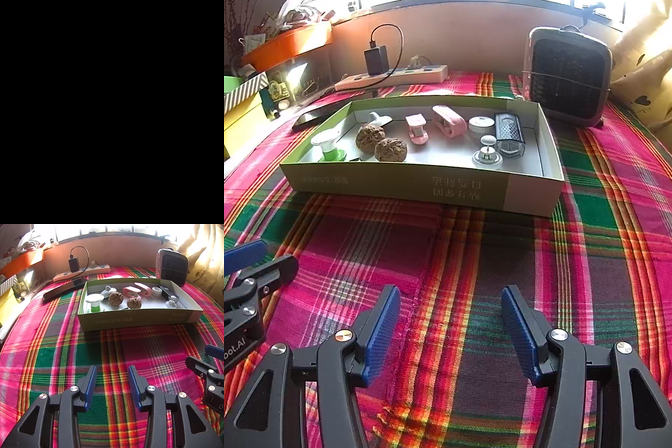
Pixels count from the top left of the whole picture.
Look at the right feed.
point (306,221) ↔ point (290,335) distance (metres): 0.100
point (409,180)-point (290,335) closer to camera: point (290,335)
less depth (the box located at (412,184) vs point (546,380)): point (546,380)
